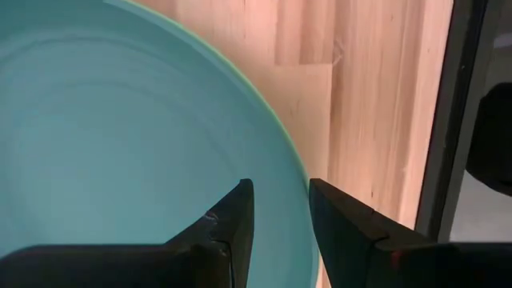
- How far must the end effector travel sideways and vertically to aim directly at the teal plate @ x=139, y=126?
- left 74 mm, up 18 mm
- Robot self-check: advance 89 mm in gripper direction; still short of the teal plate?
- no
